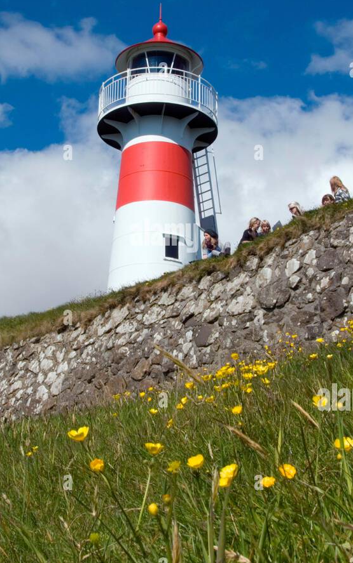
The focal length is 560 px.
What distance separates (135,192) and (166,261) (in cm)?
250

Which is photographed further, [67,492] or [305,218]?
[305,218]

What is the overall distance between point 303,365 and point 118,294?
9.12 metres

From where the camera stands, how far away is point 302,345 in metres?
8.97

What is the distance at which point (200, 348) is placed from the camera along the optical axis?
10.9 meters

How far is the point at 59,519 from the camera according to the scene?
1.98m

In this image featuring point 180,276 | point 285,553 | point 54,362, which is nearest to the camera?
point 285,553

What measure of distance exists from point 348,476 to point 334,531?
0.57ft

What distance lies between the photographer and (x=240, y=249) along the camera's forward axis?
36.4 feet

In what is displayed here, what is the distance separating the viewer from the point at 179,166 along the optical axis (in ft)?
60.6

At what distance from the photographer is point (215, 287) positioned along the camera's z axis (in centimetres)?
1125

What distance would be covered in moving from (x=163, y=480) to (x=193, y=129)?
18773mm

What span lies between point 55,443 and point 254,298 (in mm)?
7100

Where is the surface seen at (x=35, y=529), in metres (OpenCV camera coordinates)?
(-0.53, 0.93, 2.13)

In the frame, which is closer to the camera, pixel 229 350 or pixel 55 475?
pixel 55 475

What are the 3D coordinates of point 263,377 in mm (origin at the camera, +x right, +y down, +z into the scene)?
(578, 636, 3778)

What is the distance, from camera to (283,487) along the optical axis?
1624 mm

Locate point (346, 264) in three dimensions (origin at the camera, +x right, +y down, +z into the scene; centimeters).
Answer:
(273, -28, 912)

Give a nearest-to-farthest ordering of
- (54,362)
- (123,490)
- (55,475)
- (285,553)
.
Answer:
1. (285,553)
2. (123,490)
3. (55,475)
4. (54,362)

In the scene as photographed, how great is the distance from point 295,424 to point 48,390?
12349 mm

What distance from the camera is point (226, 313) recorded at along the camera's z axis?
35.1 ft

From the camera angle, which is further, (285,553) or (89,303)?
(89,303)

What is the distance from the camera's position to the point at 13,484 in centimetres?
290
